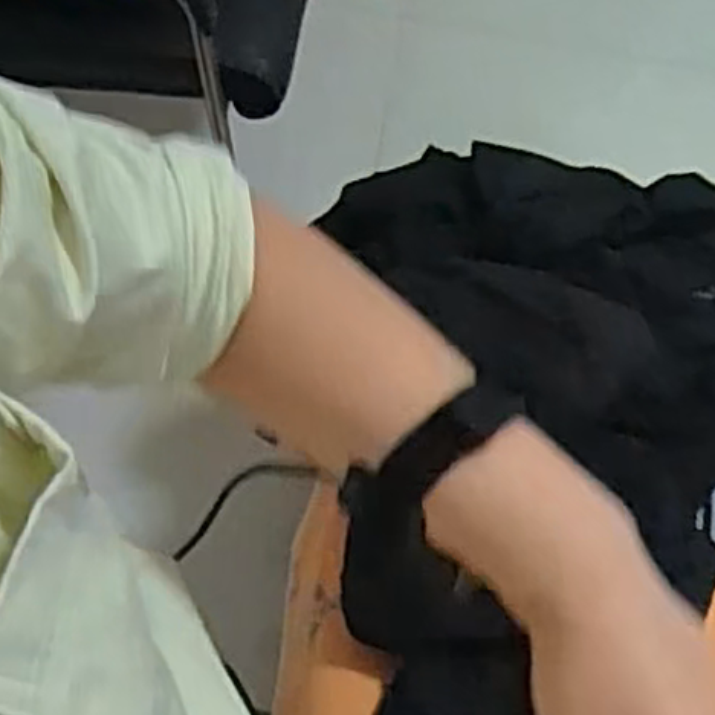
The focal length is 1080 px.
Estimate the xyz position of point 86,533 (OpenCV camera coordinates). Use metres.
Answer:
(-0.069, 0.045, 0.281)

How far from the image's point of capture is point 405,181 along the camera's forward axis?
1011mm

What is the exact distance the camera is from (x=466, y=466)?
39.5 cm

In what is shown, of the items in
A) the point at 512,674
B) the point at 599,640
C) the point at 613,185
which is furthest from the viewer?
the point at 613,185

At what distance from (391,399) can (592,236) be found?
0.581 meters

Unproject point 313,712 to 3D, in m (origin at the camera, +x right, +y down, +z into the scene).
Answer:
(-0.034, 0.279, 0.873)

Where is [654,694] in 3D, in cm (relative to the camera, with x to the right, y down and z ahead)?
(10.1, 11.3, 37.2)

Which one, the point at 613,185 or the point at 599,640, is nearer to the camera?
the point at 599,640

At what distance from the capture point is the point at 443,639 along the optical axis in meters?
0.854

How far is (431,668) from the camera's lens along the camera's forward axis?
0.856 m

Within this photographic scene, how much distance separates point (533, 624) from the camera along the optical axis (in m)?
0.388

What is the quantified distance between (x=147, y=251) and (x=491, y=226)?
62.4 centimetres

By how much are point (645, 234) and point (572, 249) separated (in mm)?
75

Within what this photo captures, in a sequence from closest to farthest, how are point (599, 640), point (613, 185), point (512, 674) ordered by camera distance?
point (599, 640) < point (512, 674) < point (613, 185)

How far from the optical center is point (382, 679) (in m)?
0.866

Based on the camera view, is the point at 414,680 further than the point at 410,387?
Yes

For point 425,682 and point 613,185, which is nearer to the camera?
point 425,682

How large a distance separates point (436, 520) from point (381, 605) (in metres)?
0.479

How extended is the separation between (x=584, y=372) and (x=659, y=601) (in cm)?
55.7

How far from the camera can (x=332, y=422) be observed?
0.418 metres

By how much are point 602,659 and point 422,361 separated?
122mm

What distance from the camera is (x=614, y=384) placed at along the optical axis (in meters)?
0.928

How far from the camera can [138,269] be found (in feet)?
1.151
